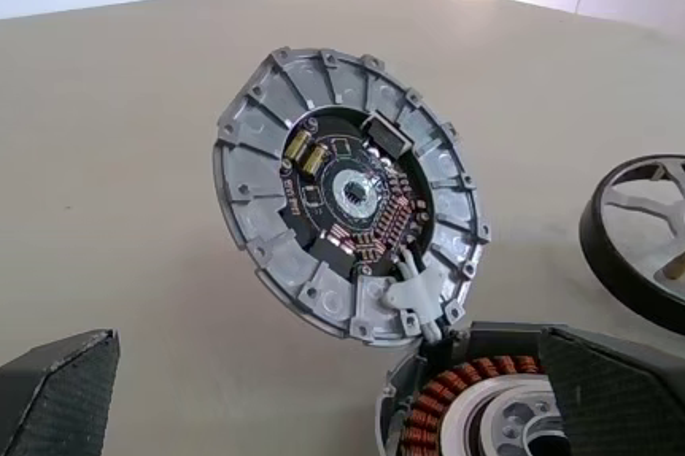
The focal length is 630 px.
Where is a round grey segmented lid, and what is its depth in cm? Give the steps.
Location: (347, 189)
Opposite edges: (241, 89), (463, 310)
Apparent size = √((463 − 241)² + (310 − 89)²) = 313 px
Actual size ≈ 7.9 cm
Distance = focal length × actual size / apparent size = 630 × 7.9 / 313 = 15.9 cm
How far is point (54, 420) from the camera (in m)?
0.074
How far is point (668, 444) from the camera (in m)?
0.069
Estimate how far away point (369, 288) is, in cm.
15.2
